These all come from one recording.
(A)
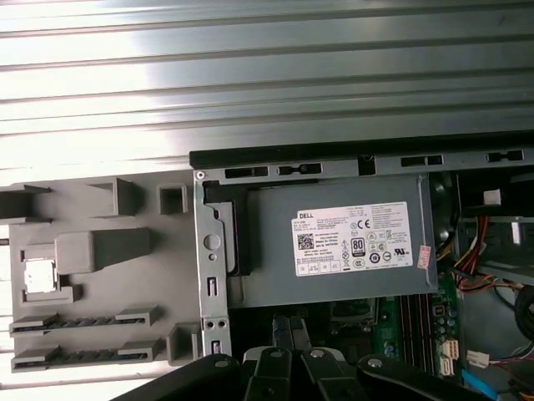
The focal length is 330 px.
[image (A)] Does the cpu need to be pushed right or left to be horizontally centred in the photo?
Right
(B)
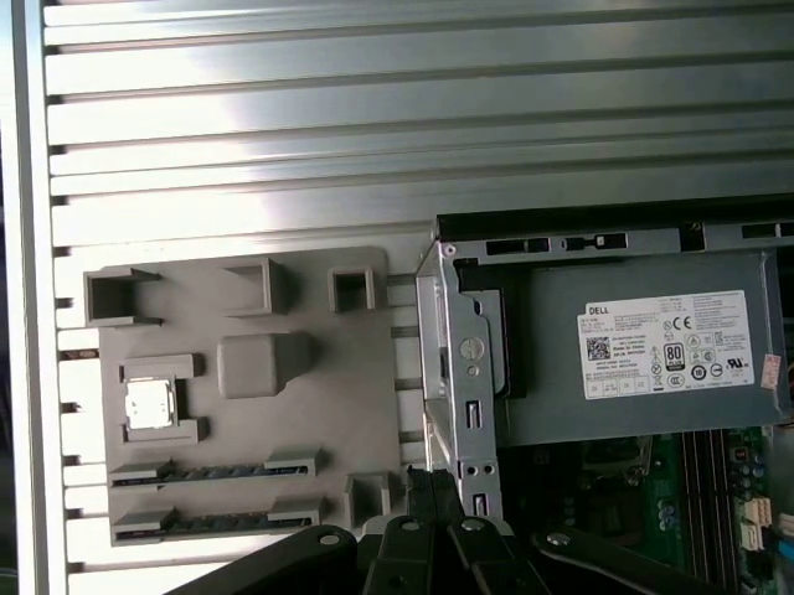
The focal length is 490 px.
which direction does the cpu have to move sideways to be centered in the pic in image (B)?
Right
